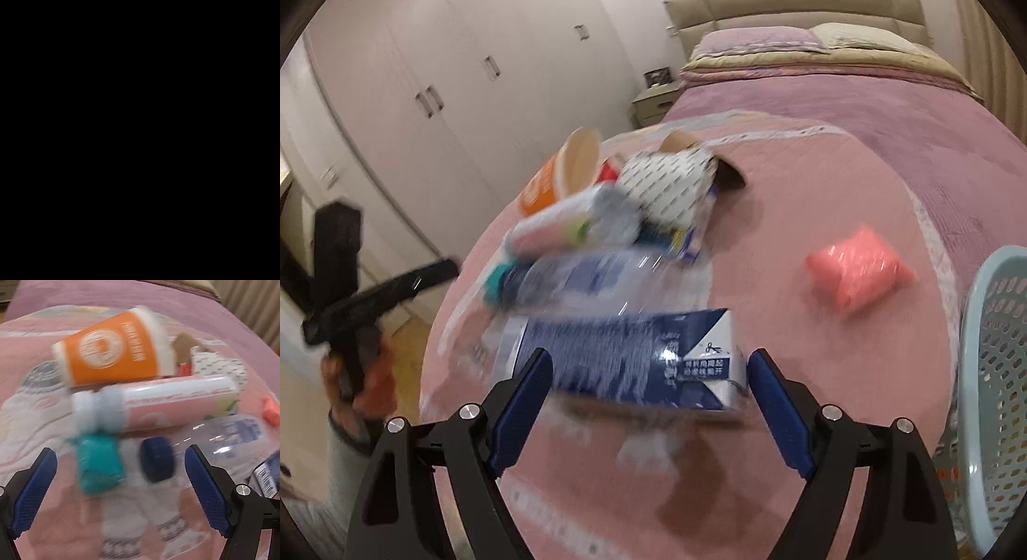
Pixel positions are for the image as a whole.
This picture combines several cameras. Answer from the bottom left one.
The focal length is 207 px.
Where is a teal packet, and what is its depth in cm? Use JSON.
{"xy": [98, 466], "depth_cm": 15.1}
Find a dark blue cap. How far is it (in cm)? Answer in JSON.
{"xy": [158, 459], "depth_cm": 15.8}
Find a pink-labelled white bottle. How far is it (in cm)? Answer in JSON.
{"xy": [155, 403], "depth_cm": 17.6}
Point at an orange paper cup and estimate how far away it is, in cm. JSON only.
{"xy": [112, 347], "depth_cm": 19.5}
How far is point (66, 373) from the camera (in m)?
0.195
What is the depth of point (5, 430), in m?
0.174
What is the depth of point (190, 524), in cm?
15.8
